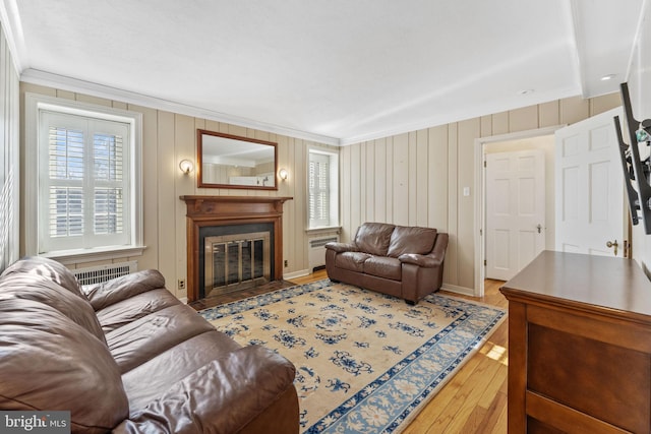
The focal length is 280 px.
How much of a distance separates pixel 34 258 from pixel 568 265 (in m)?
3.21

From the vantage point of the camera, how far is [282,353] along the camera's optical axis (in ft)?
7.68

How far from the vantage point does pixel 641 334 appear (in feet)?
2.93

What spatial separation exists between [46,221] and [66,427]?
119 inches

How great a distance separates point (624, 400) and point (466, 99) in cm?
317

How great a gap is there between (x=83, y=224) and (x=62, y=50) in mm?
1653

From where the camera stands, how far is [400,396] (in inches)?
71.6

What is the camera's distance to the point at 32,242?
8.61 ft

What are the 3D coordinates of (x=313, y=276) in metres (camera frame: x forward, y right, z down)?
(4.83, -0.20, 1.02)

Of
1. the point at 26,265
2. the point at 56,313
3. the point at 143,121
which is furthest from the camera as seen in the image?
the point at 143,121

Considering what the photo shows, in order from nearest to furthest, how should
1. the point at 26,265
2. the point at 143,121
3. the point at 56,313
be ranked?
the point at 56,313
the point at 26,265
the point at 143,121

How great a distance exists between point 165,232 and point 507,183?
502 cm

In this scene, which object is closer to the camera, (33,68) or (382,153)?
(33,68)

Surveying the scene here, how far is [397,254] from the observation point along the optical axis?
409 centimetres

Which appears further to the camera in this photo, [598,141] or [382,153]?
[382,153]

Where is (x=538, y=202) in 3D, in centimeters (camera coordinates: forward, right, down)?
(422, 317, -21)

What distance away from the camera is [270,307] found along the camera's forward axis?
3.35 m

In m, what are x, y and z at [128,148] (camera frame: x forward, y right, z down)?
(3.28, -2.27, -0.79)

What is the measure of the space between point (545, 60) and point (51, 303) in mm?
3680

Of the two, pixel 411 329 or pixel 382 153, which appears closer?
pixel 411 329

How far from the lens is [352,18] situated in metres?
1.89

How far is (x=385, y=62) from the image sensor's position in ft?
8.11

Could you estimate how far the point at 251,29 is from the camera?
2.01m
